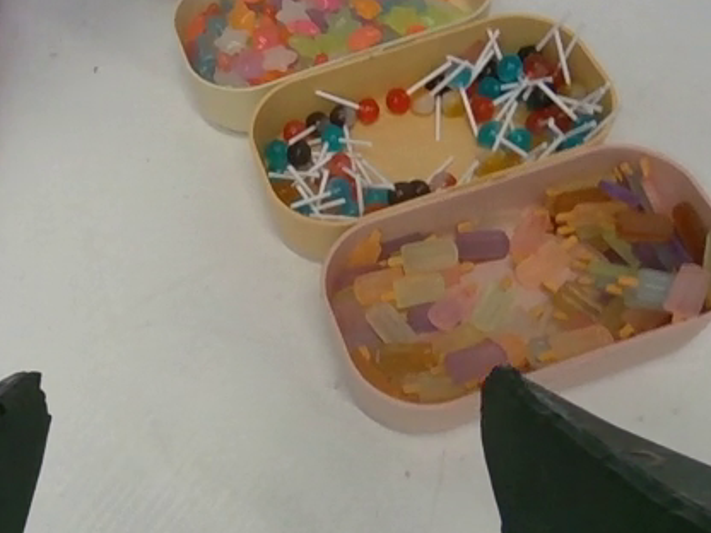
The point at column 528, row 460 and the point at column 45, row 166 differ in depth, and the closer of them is the point at column 528, row 460.
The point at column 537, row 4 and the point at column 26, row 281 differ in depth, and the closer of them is the point at column 26, row 281.
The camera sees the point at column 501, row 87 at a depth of 17.2in.
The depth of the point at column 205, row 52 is 17.3in.
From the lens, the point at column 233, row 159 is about 17.3in away.
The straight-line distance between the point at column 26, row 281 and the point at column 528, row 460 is 13.7in.
